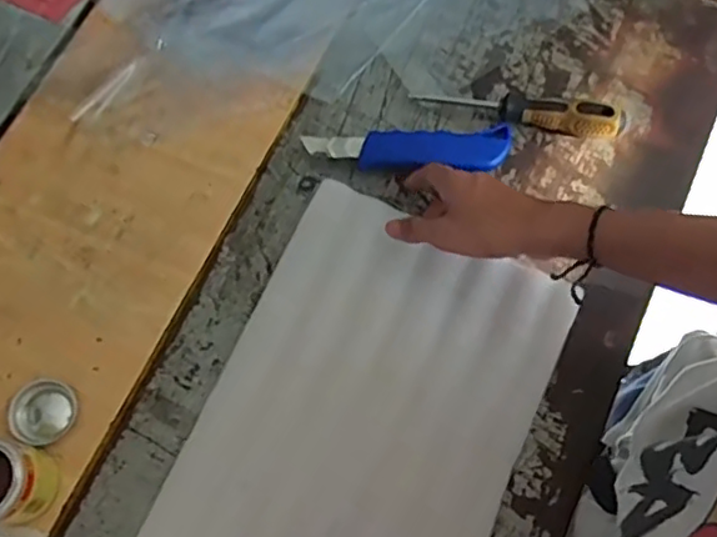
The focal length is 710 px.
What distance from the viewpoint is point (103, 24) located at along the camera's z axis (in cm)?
67.2

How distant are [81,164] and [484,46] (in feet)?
1.216

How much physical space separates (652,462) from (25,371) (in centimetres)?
46.6

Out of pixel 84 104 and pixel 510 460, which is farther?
pixel 84 104

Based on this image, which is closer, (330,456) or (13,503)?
(13,503)

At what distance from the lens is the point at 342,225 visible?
584 mm

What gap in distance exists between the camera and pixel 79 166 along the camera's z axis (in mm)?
629

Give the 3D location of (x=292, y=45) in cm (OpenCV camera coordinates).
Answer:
(-5.9, -20.1, 65.8)

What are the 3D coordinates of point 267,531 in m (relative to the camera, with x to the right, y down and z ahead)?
(-0.067, 0.196, 0.530)

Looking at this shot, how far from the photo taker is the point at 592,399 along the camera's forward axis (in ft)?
1.817

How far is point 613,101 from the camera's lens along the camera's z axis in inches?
24.78

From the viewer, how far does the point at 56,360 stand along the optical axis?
57.7 cm

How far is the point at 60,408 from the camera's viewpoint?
564mm

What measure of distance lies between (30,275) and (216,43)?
259mm

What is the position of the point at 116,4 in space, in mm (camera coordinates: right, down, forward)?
(-218, -240, 673)

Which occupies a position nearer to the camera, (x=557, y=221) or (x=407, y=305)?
(x=557, y=221)

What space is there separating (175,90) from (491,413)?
0.393 meters

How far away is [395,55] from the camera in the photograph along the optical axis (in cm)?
65.0

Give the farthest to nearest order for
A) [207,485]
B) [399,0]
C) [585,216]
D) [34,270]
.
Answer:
1. [399,0]
2. [34,270]
3. [207,485]
4. [585,216]

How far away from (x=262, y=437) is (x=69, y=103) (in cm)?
34.4

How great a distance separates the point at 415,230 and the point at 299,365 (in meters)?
0.145

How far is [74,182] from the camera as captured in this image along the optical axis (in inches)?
24.57

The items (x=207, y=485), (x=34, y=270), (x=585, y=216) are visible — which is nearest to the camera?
(x=585, y=216)
